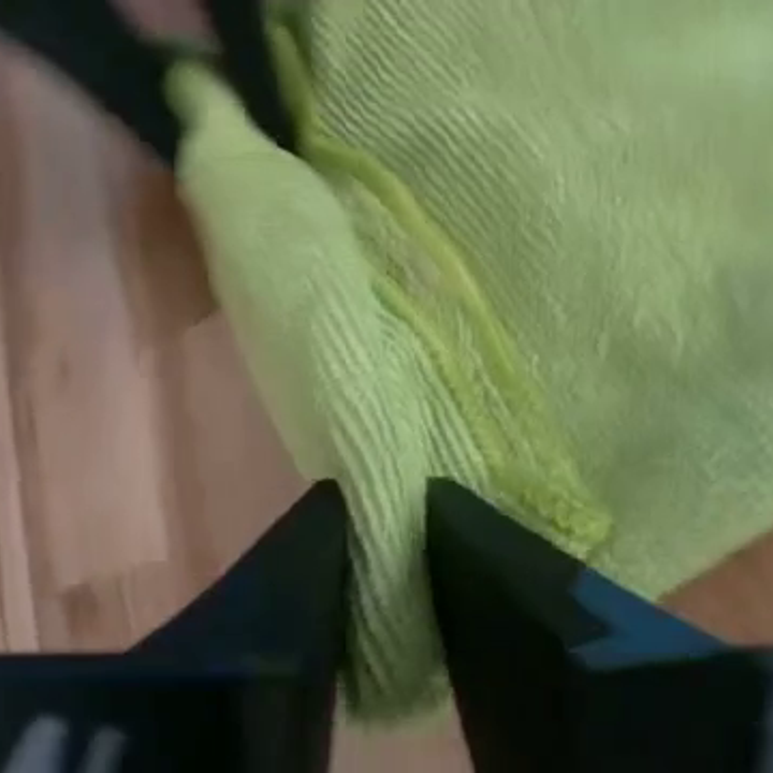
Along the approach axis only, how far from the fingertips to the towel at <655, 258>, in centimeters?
2.2
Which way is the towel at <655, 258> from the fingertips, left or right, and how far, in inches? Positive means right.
1.8
